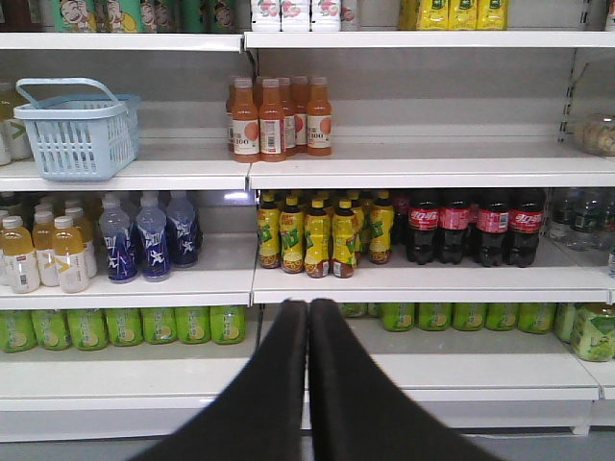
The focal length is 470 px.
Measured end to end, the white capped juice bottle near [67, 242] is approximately 19 cm.
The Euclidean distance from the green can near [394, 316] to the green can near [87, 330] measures 87 cm.
